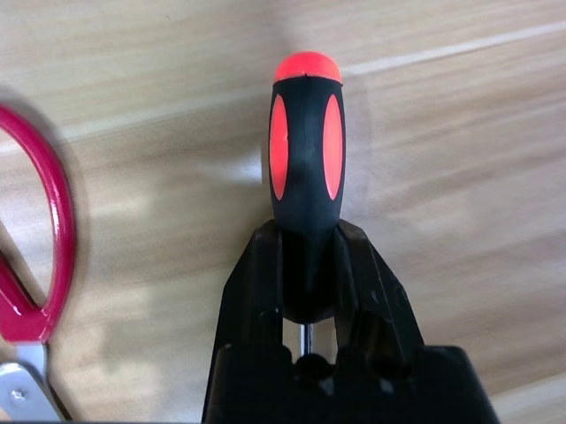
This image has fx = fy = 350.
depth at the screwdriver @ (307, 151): 9.7 centimeters
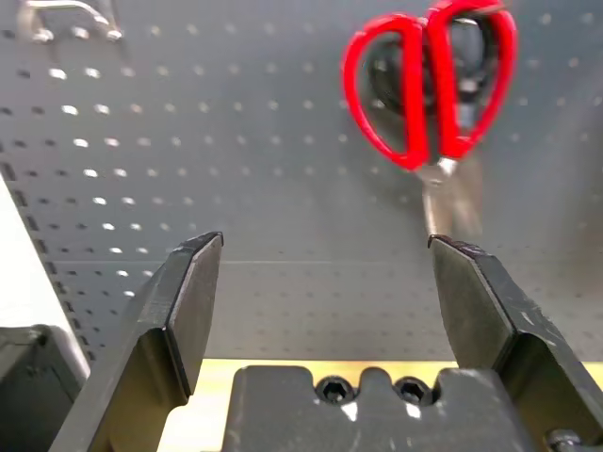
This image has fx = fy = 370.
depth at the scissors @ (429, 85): 21.5 centimeters
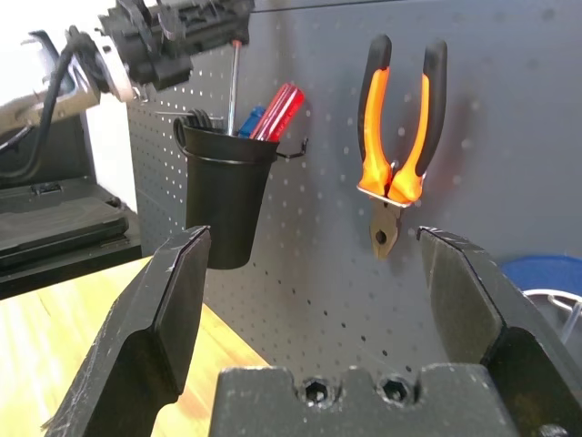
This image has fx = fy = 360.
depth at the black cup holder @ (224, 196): 30.3 centimeters
